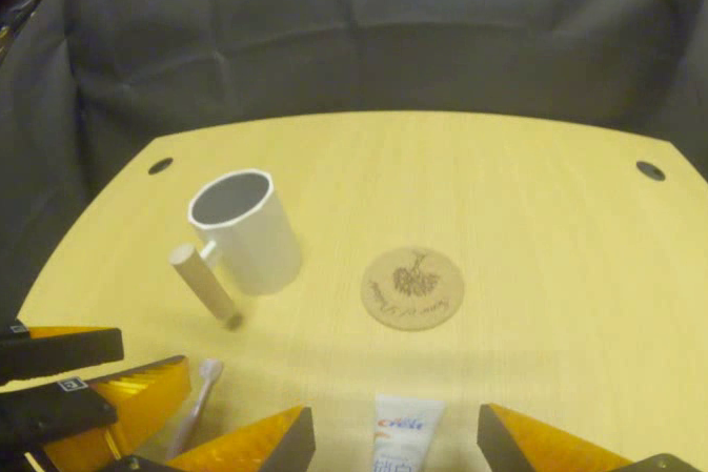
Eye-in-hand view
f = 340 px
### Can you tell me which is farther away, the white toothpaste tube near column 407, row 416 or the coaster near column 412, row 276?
The coaster

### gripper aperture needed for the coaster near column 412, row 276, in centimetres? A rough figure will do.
8 cm

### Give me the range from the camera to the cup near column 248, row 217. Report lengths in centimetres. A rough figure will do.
21 cm

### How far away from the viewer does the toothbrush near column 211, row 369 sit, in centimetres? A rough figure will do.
22 cm

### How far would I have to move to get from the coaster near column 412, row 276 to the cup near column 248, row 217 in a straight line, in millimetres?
143 mm

